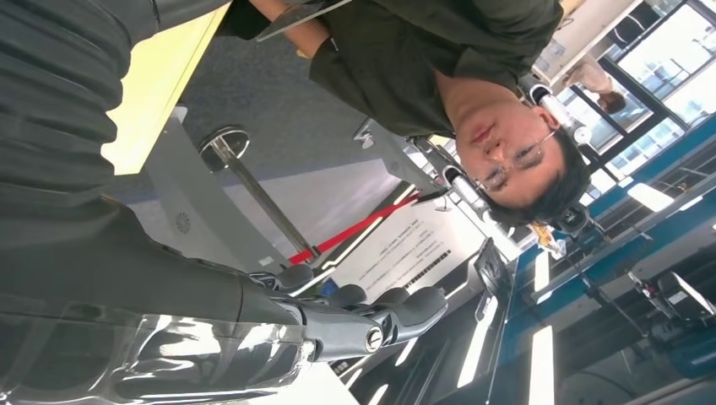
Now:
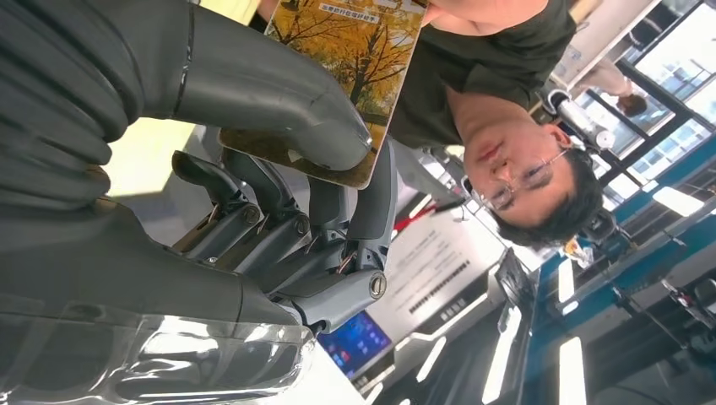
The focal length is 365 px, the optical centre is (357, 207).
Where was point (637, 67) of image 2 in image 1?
[619, 65]
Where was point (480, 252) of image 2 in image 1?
[460, 242]
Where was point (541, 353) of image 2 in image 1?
[515, 340]
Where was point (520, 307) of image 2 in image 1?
[497, 296]
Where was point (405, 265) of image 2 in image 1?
[388, 252]
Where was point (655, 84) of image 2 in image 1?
[636, 82]
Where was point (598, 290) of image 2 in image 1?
[570, 281]
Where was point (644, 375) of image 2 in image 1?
[609, 361]
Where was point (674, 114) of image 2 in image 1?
[652, 112]
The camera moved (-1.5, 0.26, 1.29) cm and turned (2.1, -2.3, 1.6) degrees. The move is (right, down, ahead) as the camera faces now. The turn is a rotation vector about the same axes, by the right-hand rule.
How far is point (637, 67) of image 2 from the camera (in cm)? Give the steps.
In image 1: (619, 65)
Lens distortion: small
Corrected for the turn = (619, 65) rotated by (-2.1, 2.3, -1.6) degrees = (634, 69)
Parallax in x = 634 − 637 = -3 px, too small to triangulate
Depth ≈ 496.4 cm
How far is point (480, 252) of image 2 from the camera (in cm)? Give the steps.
In image 1: (460, 242)
Lens distortion: small
Corrected for the turn = (460, 242) rotated by (-2.1, 2.3, -1.6) degrees = (478, 253)
Parallax in x = 478 − 480 = -2 px, too small to triangulate
Depth ≈ 657.7 cm
